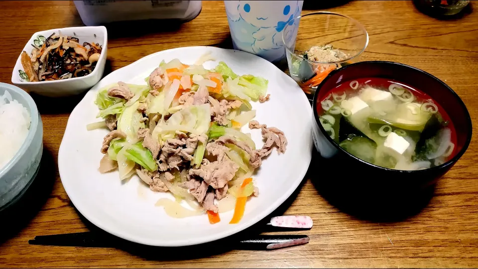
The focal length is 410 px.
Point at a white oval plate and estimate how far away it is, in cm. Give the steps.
Location: (140, 200)
Edges: (66, 192), (311, 120)
Size in pixels = sqrt((311 - 66)^2 + (192 - 120)^2) = 255 px
True size: about 20.8 cm
Depth = focal length * true size / size in pixels = 410 * 20.8 / 255 = 33.4 cm
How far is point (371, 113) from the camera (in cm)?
32.6
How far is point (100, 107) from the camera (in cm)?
38.1
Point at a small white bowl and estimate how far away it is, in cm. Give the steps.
Location: (66, 82)
Edges: (23, 88), (107, 40)
Size in pixels = sqrt((107 - 23)^2 + (88 - 40)^2) = 97 px
True size: about 9.2 cm
Depth = focal length * true size / size in pixels = 410 * 9.2 / 97 = 38.9 cm
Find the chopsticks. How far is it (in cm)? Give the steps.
Location: (241, 243)
Edges: (28, 241), (311, 225)
Size in pixels = sqrt((311 - 28)^2 + (241 - 225)^2) = 283 px
True size: about 21.5 cm
Depth = focal length * true size / size in pixels = 410 * 21.5 / 283 = 31.1 cm
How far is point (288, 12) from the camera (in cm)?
38.0
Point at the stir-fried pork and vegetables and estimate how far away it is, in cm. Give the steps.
Location: (187, 136)
Edges: (98, 106), (283, 151)
Size in pixels = sqrt((283 - 98)^2 + (151 - 106)^2) = 190 px
True size: about 16.1 cm
Depth = focal length * true size / size in pixels = 410 * 16.1 / 190 = 34.7 cm
